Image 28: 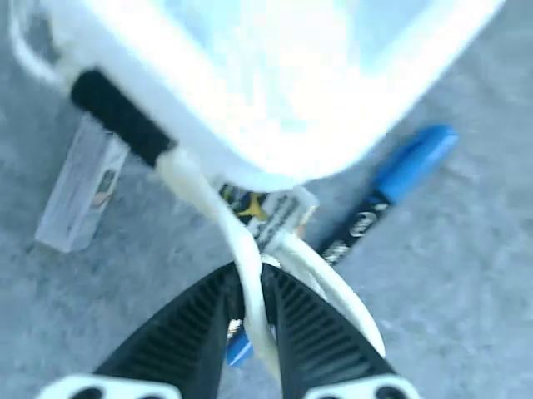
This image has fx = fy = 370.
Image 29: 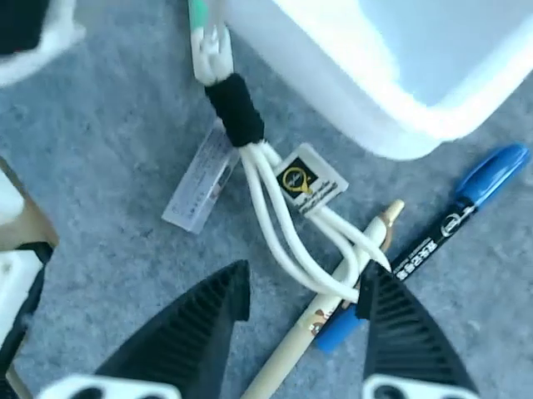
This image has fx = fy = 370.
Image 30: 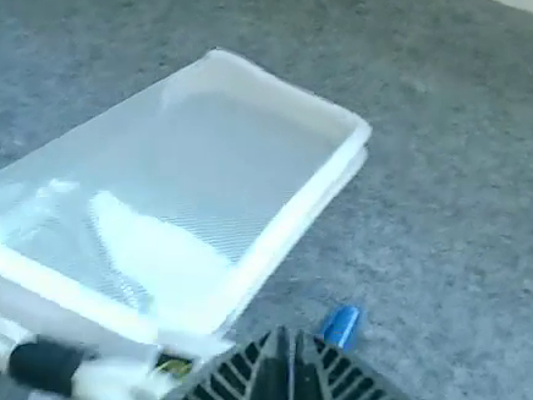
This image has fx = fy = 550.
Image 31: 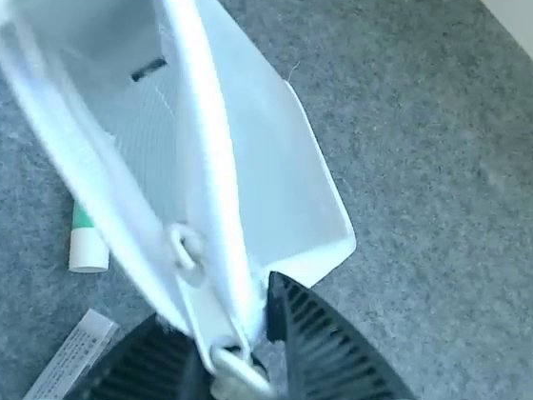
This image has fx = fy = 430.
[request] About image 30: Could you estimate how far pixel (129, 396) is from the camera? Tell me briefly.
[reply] Pixel (129, 396) appears at a camera distance of 21.4 centimeters.
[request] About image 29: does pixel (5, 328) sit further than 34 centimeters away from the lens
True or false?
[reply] False
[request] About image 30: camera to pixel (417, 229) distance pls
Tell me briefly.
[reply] Pixel (417, 229) has a depth from the camera of 31.0 centimeters.
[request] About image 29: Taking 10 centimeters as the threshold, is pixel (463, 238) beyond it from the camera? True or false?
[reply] True
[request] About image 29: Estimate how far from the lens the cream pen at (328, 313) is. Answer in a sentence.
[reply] Seen from the camera, the cream pen at (328, 313) lies at a depth of 17.2 centimeters.
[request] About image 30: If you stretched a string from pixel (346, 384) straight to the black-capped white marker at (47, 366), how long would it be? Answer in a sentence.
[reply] From pixel (346, 384) to the black-capped white marker at (47, 366) it is 16.5 centimeters.
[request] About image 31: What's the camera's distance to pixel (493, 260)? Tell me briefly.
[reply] The depth of pixel (493, 260) is 30.0 centimeters.
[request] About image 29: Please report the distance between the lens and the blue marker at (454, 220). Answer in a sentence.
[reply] The blue marker at (454, 220) is at a depth of 17.8 centimeters.
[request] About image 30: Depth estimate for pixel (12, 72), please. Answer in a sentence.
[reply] Seen from the camera, pixel (12, 72) lies at a depth of 40.7 centimeters.
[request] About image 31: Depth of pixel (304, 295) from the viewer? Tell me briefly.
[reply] Pixel (304, 295) has a depth from the camera of 11.1 centimeters.
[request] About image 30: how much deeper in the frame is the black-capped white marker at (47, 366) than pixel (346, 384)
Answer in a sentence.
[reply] How much farther the black-capped white marker at (47, 366) is than pixel (346, 384) from the camera: 12.5 centimeters.
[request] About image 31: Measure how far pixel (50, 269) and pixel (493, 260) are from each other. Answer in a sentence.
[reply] A string stretched from pixel (50, 269) to pixel (493, 260) would measure 28.5 centimeters.
